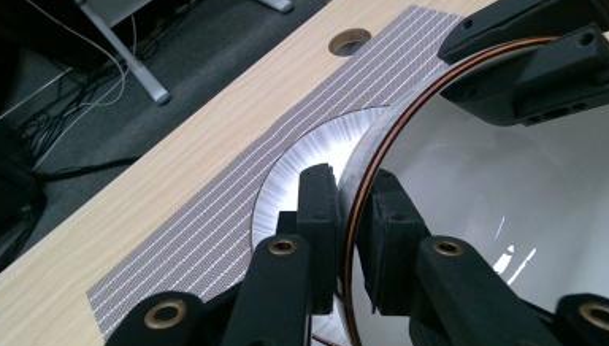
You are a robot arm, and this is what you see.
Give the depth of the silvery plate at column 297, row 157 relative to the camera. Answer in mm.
approximately 285 millimetres
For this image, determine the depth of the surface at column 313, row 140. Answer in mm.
approximately 287 millimetres
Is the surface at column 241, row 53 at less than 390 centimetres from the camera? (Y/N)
Y
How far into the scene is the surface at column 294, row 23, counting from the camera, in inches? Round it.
approximately 65 inches
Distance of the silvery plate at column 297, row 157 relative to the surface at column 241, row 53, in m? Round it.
approximately 1.50 metres
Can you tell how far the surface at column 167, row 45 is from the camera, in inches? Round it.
approximately 75 inches
